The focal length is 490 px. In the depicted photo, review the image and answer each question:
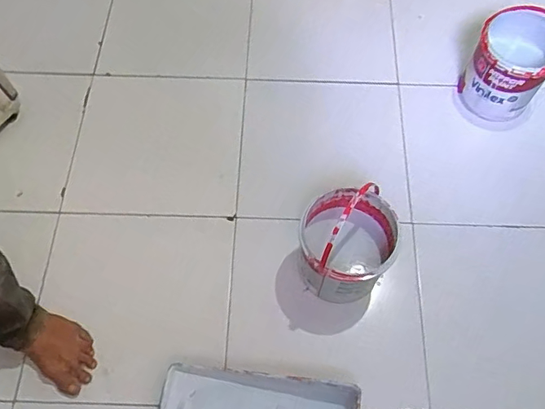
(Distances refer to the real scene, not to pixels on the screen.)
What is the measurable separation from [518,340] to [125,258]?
86.4cm

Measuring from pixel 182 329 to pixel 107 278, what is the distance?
210 millimetres

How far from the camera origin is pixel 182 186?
117.7 cm

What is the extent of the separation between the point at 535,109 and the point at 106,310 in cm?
110.9

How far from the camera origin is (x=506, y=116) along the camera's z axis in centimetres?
120.4

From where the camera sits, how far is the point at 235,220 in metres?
1.113

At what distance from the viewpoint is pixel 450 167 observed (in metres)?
1.313

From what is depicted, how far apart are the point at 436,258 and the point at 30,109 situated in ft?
3.450

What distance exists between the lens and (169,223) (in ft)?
3.711

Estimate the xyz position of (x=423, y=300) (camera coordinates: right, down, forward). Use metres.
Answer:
(0.330, 0.210, 1.055)

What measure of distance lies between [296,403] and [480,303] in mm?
456

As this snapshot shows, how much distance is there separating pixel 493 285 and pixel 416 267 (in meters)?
0.166

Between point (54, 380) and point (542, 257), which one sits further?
point (542, 257)

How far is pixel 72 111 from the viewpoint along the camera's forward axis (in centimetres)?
127.6

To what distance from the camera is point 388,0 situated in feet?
4.882

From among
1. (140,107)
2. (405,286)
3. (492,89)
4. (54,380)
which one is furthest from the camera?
(140,107)

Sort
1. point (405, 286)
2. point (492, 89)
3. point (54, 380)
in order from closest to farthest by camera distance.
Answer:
point (54, 380) → point (405, 286) → point (492, 89)

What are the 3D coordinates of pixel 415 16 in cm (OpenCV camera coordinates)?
(43.2, -56.5, 147.0)

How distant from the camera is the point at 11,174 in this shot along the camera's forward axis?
1163 millimetres

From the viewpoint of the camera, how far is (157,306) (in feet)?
3.482

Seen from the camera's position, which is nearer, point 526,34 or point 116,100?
point 526,34

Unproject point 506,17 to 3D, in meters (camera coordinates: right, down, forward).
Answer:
(0.561, -0.448, 1.168)

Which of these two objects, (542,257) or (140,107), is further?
(140,107)
